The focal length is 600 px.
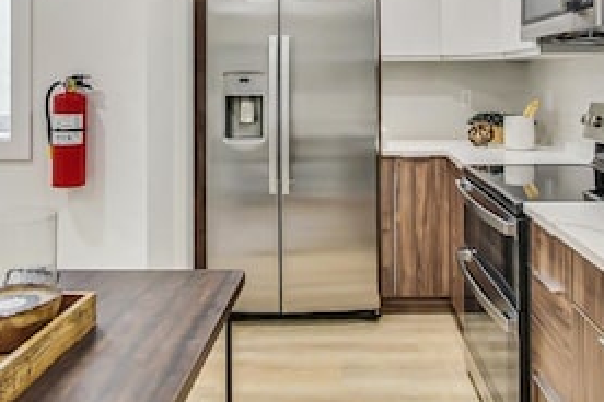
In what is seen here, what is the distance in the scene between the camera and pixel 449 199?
11.1 ft

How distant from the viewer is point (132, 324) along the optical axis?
1.32 m

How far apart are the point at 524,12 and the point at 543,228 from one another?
121cm

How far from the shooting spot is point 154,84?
2.88 metres

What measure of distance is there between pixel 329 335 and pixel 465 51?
1.82 m

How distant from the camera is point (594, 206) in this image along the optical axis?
1.79m

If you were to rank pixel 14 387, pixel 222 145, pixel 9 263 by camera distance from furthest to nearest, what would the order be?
pixel 222 145 > pixel 9 263 > pixel 14 387

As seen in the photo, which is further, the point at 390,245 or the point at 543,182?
the point at 390,245

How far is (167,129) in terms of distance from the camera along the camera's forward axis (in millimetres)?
3106

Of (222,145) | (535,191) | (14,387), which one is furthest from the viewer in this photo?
(222,145)

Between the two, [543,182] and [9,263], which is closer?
[9,263]

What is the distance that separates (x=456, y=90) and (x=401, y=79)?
0.38m

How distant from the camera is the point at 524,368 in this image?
6.43 feet

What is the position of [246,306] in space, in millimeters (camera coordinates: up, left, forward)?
(-569, 297, 3492)

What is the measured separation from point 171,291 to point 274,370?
154 cm

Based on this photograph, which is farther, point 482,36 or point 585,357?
point 482,36

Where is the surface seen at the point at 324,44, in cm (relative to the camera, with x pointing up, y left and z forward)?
(88, -13, 321)

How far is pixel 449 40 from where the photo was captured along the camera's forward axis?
3.49 metres

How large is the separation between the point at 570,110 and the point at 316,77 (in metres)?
1.41

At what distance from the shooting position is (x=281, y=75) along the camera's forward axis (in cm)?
323

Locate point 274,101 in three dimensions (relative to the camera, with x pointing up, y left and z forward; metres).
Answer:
(0.56, 0.14, 3.27)

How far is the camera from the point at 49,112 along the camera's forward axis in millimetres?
2769

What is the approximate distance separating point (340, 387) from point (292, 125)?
1366mm
